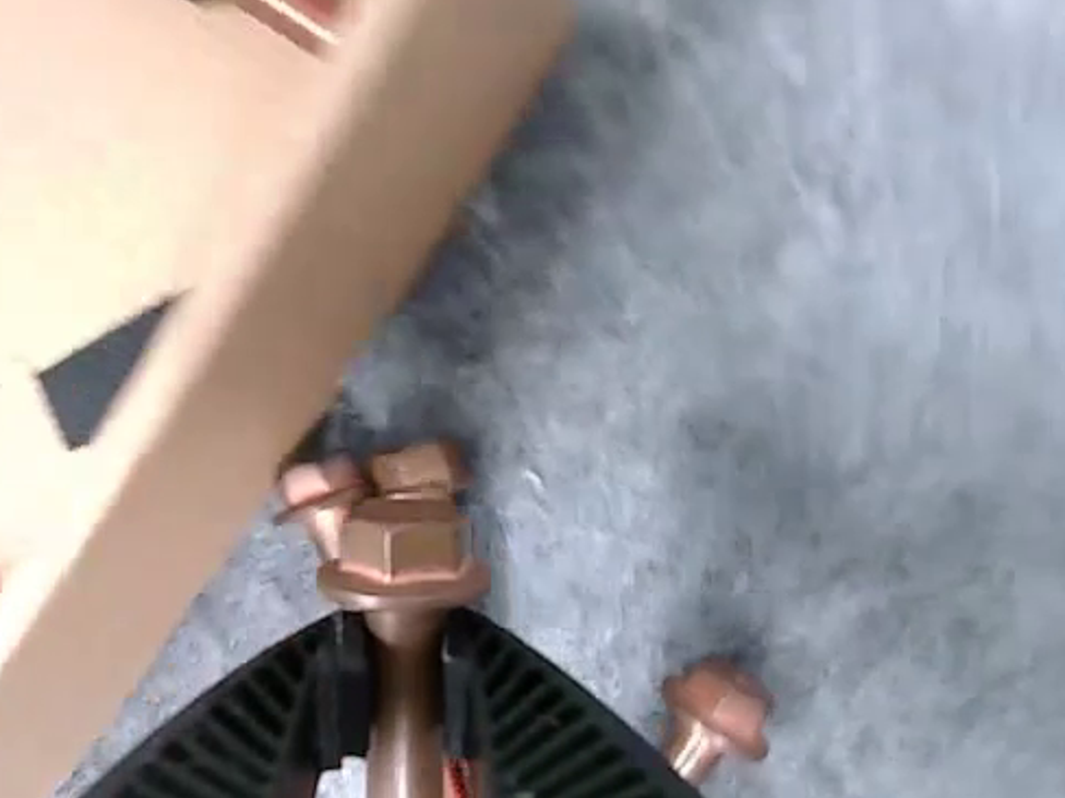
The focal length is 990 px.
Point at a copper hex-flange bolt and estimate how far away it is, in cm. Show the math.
Position in the image: (721, 705)
Edges: (667, 734), (769, 695)
Size in pixels = sqrt((769 - 667)^2 + (734 - 695)^2) = 109 px
Physical size: about 1.9 cm
Distance from the camera = focal length * physical size / size in pixels = 990 * 1.9 / 109 = 17.3 cm
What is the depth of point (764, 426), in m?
0.17
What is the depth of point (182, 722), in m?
0.11
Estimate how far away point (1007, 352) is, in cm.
15.8
